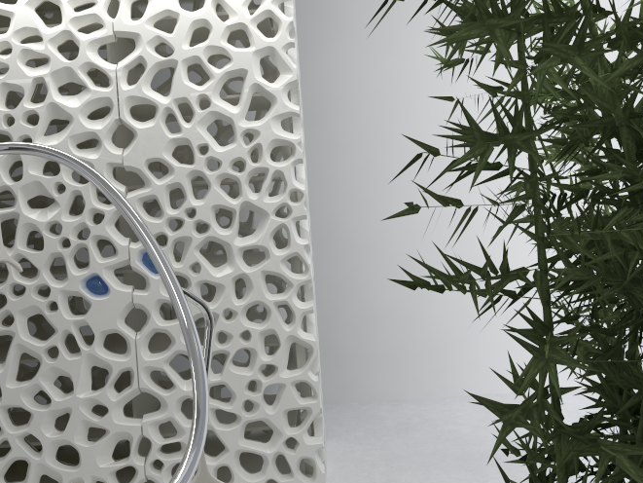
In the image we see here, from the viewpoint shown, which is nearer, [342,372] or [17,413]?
[17,413]

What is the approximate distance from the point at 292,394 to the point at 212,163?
275 cm

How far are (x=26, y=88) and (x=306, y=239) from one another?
1767 millimetres

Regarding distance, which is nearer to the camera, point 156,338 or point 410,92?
point 156,338

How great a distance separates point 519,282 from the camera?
7083 mm

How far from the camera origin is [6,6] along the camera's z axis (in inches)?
186

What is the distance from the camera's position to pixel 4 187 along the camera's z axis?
479 cm

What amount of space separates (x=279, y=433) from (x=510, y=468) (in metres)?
1.45

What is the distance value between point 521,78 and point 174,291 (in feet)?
6.92

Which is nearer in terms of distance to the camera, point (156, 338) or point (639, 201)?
point (639, 201)

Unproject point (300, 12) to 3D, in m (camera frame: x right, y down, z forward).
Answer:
(-0.17, -1.87, 6.95)

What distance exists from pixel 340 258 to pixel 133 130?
2.69 m

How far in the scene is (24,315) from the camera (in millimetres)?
4839

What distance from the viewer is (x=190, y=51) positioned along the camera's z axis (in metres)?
4.73

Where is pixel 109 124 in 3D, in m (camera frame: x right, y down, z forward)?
(-1.18, -0.65, 4.75)

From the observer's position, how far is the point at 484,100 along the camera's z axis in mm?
6998

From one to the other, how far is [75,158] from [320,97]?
332 centimetres

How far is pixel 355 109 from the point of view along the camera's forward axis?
7.00 meters

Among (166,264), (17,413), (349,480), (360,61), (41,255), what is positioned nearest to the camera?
(166,264)

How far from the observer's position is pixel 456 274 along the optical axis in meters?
1.81

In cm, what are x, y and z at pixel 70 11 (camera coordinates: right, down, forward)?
(-140, -128, 474)

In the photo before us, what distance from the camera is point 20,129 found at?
4750mm

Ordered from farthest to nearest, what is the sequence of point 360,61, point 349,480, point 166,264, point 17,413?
point 360,61 → point 17,413 → point 349,480 → point 166,264
